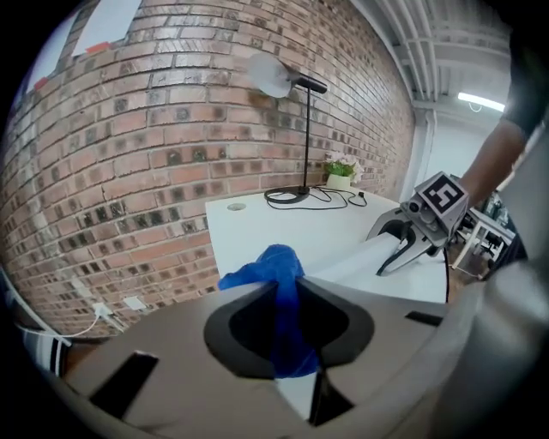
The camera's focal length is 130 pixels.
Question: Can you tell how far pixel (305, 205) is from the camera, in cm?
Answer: 42.9cm

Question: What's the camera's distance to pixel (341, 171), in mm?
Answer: 613mm

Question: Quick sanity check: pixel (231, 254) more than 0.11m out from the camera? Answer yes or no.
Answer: Yes

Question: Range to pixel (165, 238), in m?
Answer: 0.362m

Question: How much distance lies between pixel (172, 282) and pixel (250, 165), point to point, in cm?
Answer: 60.6cm

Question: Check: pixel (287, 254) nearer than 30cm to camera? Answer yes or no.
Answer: Yes

